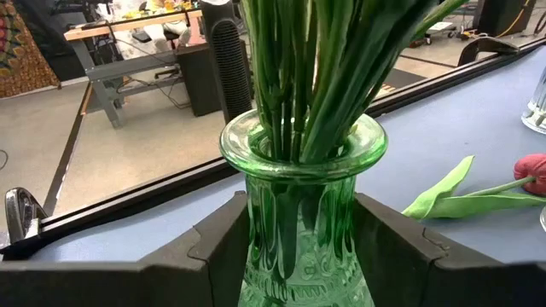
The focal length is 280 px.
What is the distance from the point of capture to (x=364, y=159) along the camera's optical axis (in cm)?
8.1

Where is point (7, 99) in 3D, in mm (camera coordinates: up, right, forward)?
(781, -3678, 3751)

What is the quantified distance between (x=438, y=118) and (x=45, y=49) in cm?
490.8

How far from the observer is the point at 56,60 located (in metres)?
3.73

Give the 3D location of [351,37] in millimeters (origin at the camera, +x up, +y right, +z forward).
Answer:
(28, 18, 64)

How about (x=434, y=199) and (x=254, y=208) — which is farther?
(x=434, y=199)

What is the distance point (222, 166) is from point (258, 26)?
0.773 feet

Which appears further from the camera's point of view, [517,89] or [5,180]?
[5,180]

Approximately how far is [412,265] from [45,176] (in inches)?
100.50

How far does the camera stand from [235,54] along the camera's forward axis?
1104 millimetres

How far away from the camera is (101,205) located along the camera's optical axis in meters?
0.25

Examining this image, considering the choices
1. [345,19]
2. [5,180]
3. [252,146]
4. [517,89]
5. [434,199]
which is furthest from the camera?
[5,180]

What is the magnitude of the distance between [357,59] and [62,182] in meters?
2.35

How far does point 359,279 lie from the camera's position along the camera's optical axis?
3.98 inches

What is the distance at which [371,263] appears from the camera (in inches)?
3.37

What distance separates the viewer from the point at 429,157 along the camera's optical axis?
283mm

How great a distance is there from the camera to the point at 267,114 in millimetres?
78

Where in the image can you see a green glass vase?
[304, 223]
